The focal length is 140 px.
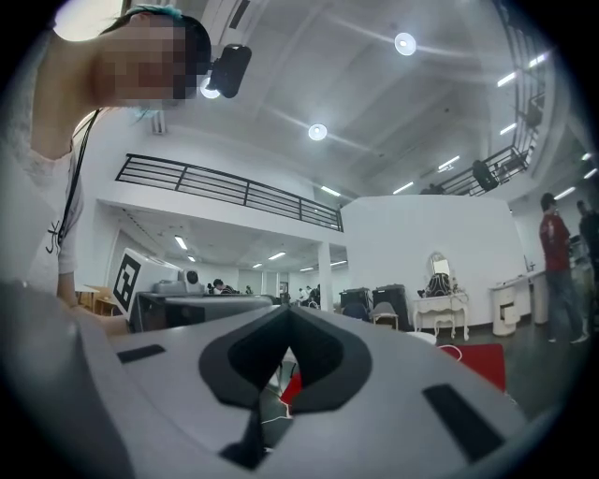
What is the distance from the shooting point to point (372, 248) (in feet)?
11.156

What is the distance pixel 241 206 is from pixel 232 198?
375 millimetres

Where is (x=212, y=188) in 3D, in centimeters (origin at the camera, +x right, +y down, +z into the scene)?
(-181.4, -111.8, 281.9)

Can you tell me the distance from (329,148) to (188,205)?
189.02 inches

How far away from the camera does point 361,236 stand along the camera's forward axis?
3740 millimetres

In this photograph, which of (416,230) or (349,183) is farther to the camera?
(349,183)

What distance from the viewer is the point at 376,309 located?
2.198m

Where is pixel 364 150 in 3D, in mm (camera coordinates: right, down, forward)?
(2656, -3339, 4517)

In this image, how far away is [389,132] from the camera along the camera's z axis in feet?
11.990

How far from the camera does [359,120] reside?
3485mm

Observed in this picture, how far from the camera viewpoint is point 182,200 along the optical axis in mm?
2295

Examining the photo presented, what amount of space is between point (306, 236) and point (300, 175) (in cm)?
253.4

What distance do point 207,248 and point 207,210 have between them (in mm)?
2491

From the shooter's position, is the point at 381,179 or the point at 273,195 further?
the point at 381,179

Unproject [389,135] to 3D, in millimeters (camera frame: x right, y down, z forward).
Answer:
(3350, -3623, 3745)

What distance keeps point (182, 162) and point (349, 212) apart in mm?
4734

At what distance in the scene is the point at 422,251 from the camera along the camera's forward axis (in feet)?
7.489

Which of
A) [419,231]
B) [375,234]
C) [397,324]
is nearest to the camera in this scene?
[397,324]

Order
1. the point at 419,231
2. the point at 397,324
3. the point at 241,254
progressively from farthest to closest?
the point at 241,254 > the point at 419,231 > the point at 397,324

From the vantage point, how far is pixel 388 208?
307.0 cm

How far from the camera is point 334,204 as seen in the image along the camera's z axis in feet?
21.683

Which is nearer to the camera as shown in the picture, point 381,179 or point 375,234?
point 375,234

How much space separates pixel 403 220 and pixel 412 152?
3.970m
